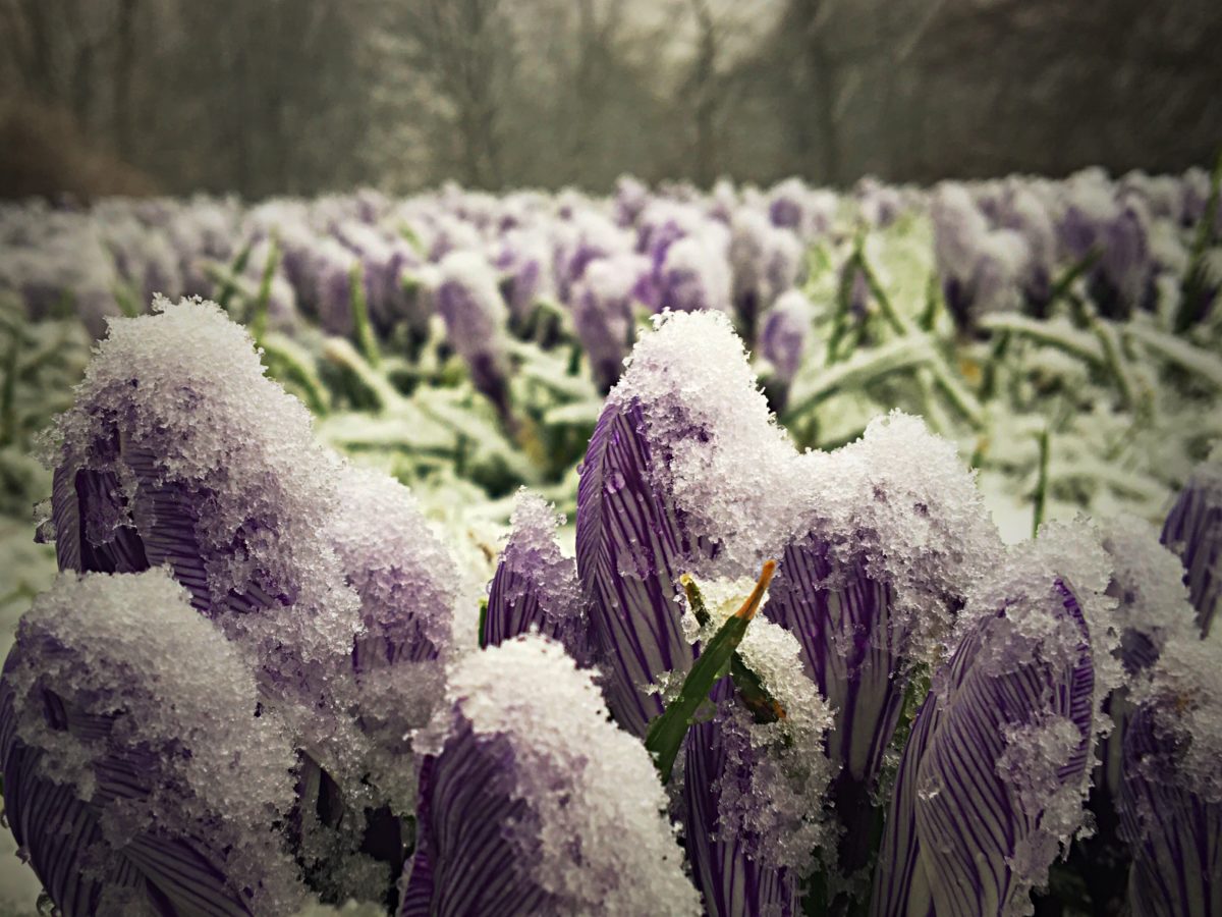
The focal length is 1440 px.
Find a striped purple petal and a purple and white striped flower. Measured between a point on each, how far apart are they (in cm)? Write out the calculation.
Striped purple petal: at (630, 564), depth ≈ 14.6 cm
Purple and white striped flower: at (536, 583), depth ≈ 14.8 cm
Offset in the image plane ≈ 1.0 cm
Depth offset = 14.8 - 14.6 = 0.2 cm
Straight-line distance = √(offset in the image plane² + depth offset²) = √(1.0² + 0.2²) = 1.0 cm
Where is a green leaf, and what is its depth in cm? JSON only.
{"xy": [702, 680], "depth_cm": 13.4}
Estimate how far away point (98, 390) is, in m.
0.143
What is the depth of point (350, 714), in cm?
15.1
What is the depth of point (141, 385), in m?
0.142
